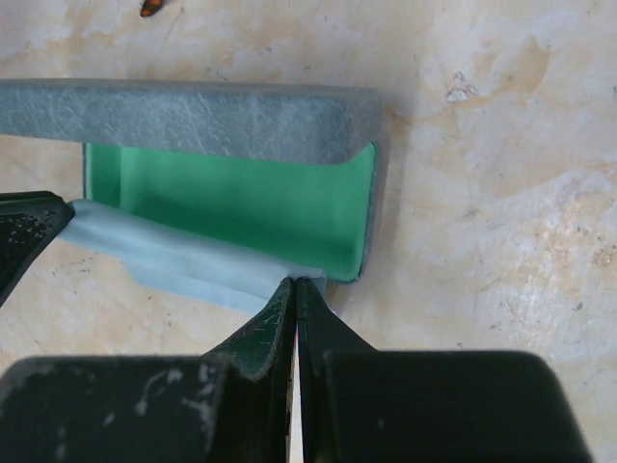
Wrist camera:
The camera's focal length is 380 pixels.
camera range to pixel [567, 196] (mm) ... 150
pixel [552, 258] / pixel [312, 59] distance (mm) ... 136
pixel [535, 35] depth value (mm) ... 145
